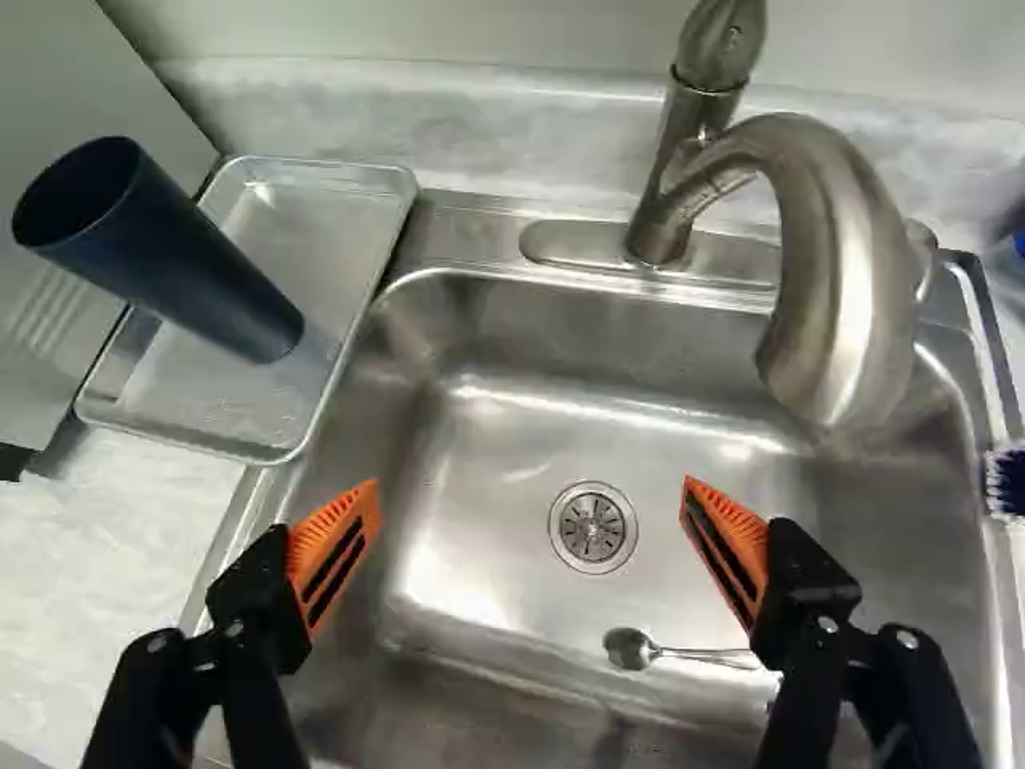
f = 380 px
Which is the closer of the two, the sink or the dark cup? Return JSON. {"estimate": "dark cup"}
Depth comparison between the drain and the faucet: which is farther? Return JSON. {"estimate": "drain"}
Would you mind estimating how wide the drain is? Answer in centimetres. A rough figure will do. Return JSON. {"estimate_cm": 11}
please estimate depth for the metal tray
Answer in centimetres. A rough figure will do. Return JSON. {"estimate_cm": 35}
